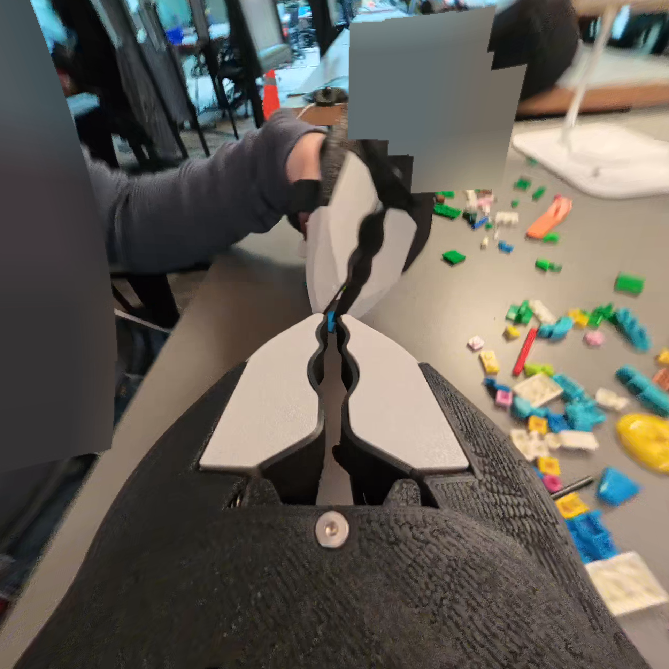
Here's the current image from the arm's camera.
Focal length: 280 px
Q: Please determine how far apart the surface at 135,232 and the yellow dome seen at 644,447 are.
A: Roughly 43.2 centimeters
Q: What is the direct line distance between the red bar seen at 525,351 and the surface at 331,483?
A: Roughly 15.8 centimeters
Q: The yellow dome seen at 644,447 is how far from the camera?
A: Roughly 14.9 centimeters
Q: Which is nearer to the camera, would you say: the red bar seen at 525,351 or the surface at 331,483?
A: The surface at 331,483
